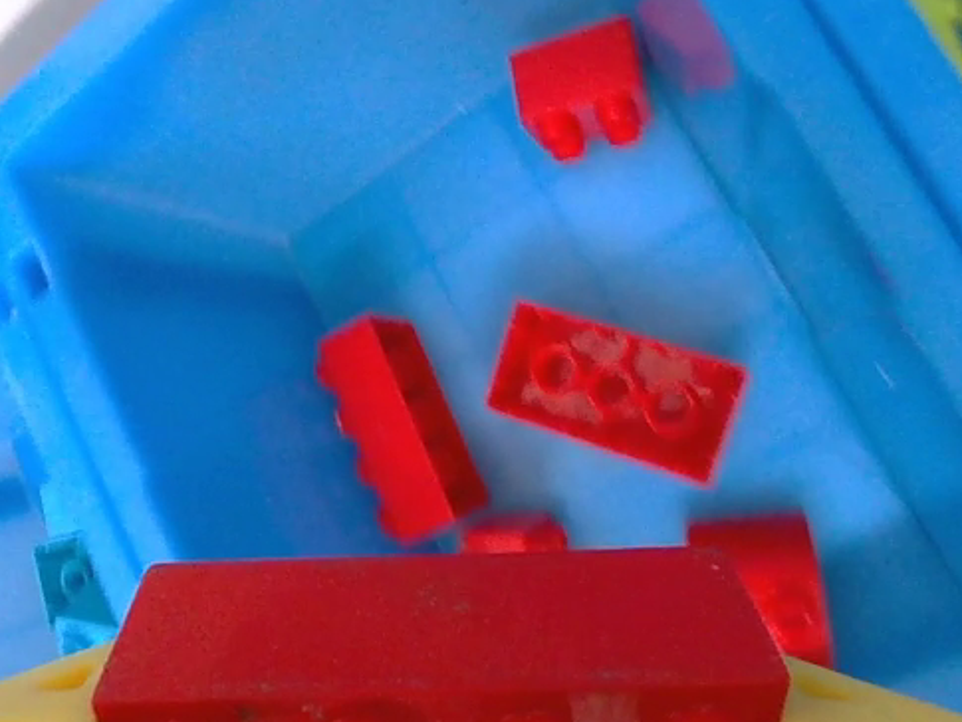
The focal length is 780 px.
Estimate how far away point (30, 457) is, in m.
0.306
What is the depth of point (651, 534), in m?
0.227
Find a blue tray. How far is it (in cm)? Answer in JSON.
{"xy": [270, 147], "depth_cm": 20.3}
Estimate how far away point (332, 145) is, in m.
0.217
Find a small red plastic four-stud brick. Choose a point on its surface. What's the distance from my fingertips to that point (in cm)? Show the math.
Where the fingertips would meet: pixel (443, 689), depth ≈ 9.4 cm
Small red plastic four-stud brick: pixel (580, 82), depth ≈ 19.8 cm
Ahead = object depth - fingertip depth = 19.8 - 9.4 = 10.4 cm
Right of the fingertips ≈ 3.6 cm
Down from the fingertips ≈ -11.7 cm
Total distance = √(ahead² + right² + down²) = √(10.4² + 3.6² + (-11.7)²) = 16.1 cm
